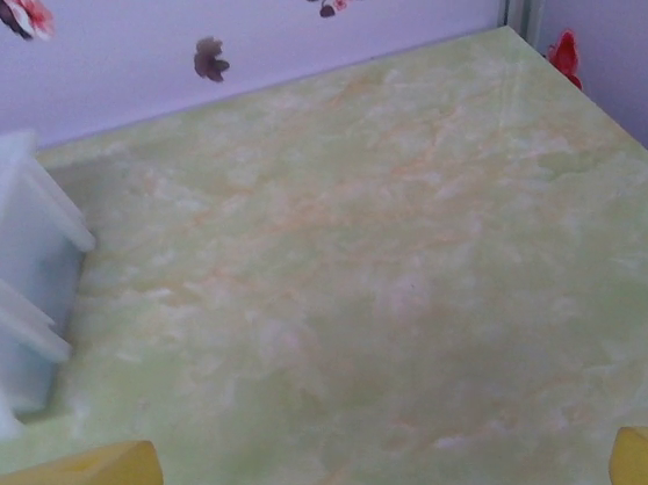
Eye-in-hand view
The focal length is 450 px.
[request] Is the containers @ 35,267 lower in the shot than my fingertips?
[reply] No
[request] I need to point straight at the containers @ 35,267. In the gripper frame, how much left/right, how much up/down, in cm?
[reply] left by 20.2, then down by 3.2
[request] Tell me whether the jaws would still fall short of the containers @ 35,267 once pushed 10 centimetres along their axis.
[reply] Yes
